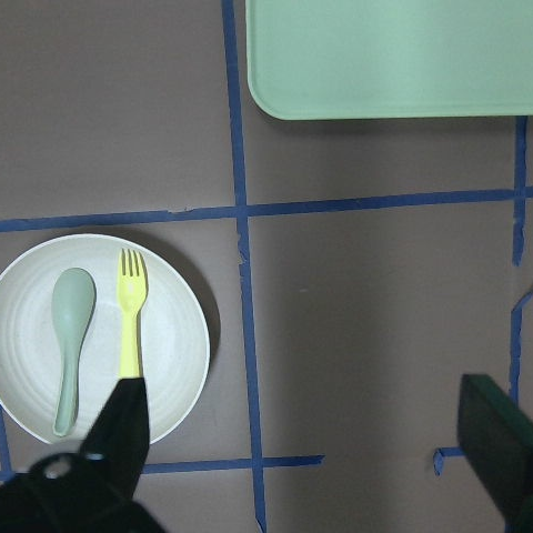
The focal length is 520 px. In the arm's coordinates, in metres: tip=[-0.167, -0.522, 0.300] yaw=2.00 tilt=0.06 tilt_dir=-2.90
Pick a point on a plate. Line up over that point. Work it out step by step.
Plate: at (19, 350)
Going straight down, the gripper lands at: (281, 259)
Offset right in the picture ≈ -0.237 m
Offset up in the picture ≈ -0.078 m
Picture right, in the arm's axes = (cos(yaw), sin(yaw)) = (cos(2.00), sin(2.00)) = (-0.416, 0.909)
Picture up, in the arm's axes = (-sin(yaw), cos(yaw)) = (-0.909, -0.416)
Move = offset right × picture right + offset up × picture up = -0.237 × (-0.416, 0.909) + (-0.078) × (-0.909, -0.416) = (0.169, -0.183) m
Target = tip + move = (-0.167, -0.522) + (0.169, -0.183) = (0.002, -0.705) m
Distance to move = √(0.169² + (-0.183)²) = 0.249 m
Lined up already (within 0.02 m)? 0.249 ≥ 0.02, so no
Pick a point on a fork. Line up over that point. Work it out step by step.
Fork: at (130, 265)
Going straight down, the gripper lands at: (281, 259)
Offset right in the picture ≈ -0.131 m
Offset up in the picture ≈ -0.002 m
Picture right, in the arm's axes = (cos(yaw), sin(yaw)) = (cos(2.00), sin(2.00)) = (-0.416, 0.909)
Picture up, in the arm's axes = (-sin(yaw), cos(yaw)) = (-0.909, -0.416)
Move = offset right × picture right + offset up × picture up = -0.131 × (-0.416, 0.909) + (-0.002) × (-0.909, -0.416) = (0.056, -0.118) m
Target = tip + move = (-0.167, -0.522) + (0.056, -0.118) = (-0.111, -0.640) m
Distance to move = √(0.056² + (-0.118)²) = 0.131 m
Lined up already (within 0.02 m)? 0.131 ≥ 0.02, so no
